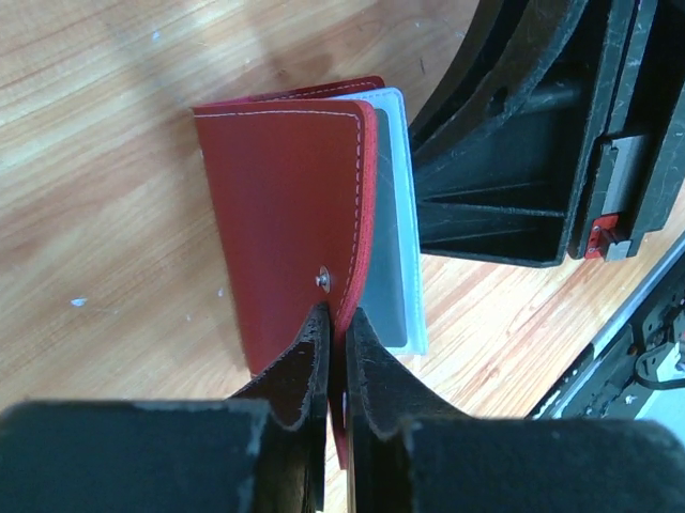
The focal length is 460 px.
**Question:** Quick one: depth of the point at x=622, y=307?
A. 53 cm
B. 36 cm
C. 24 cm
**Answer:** B

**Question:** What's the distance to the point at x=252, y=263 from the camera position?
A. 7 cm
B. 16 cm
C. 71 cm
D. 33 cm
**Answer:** B

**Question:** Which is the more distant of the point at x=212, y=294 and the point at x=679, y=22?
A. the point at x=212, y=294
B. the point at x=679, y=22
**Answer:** A

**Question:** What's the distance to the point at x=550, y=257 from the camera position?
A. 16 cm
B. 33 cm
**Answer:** A

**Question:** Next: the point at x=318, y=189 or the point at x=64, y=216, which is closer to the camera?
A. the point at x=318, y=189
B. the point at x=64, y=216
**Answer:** A

